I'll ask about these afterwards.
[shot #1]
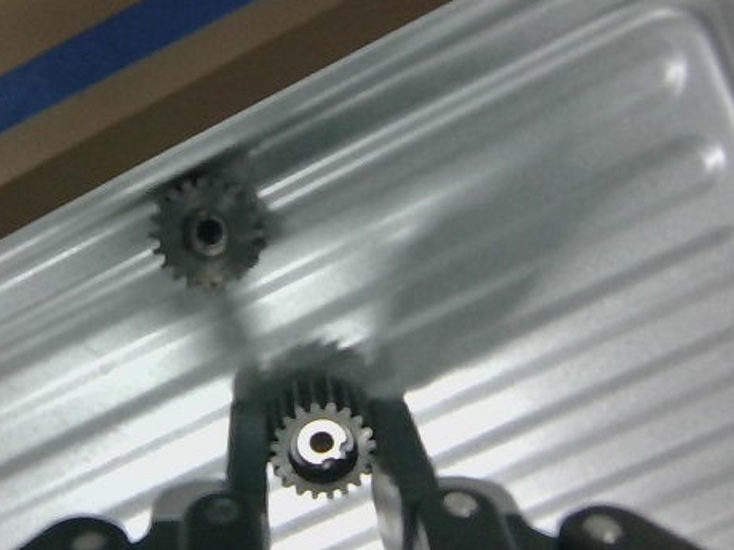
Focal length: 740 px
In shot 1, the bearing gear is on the left.
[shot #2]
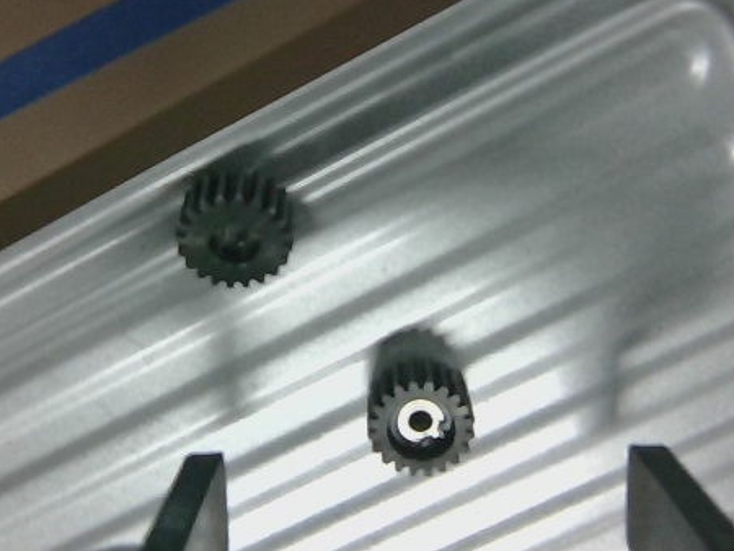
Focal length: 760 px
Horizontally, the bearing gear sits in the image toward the left.
